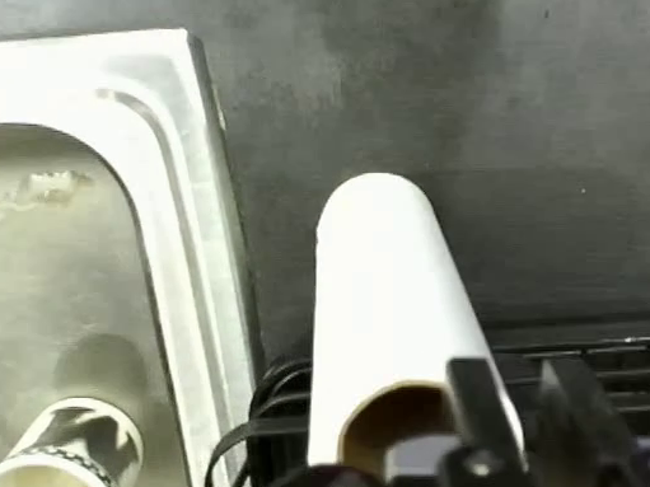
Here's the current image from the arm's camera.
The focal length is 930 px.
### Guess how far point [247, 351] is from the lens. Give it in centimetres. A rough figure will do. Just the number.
43

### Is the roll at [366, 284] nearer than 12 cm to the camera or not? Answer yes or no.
no

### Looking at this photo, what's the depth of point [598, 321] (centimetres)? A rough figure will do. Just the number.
43

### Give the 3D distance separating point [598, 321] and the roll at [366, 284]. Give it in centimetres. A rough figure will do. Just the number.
19

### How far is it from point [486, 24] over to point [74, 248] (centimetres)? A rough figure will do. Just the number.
30

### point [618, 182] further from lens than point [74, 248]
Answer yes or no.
no

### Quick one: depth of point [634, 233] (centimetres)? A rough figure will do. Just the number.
42

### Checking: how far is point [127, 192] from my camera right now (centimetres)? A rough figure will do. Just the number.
42

